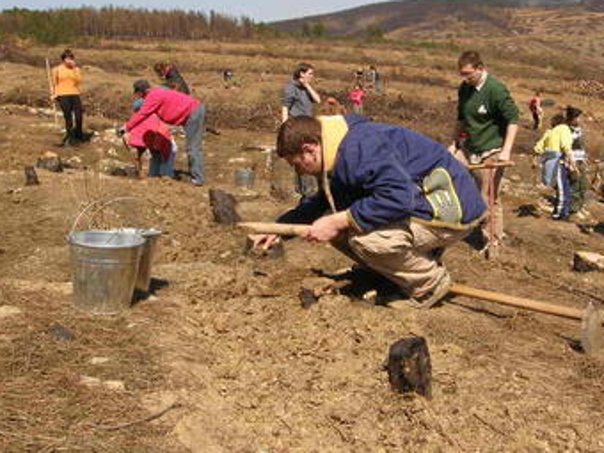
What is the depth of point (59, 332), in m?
3.887
